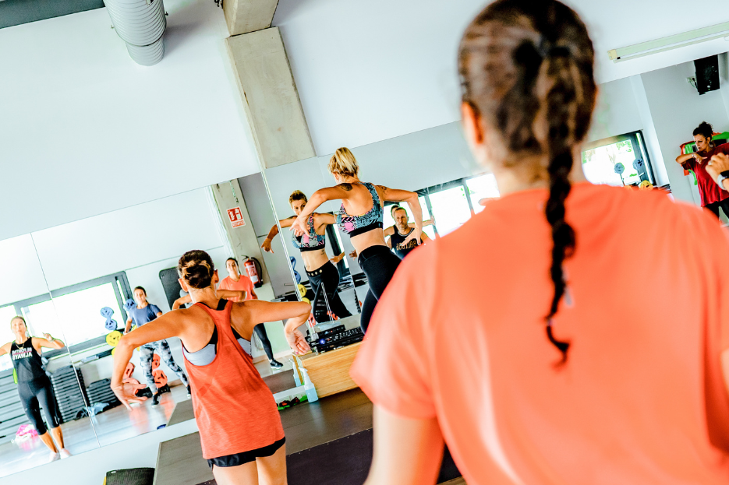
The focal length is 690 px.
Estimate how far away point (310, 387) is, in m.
5.07
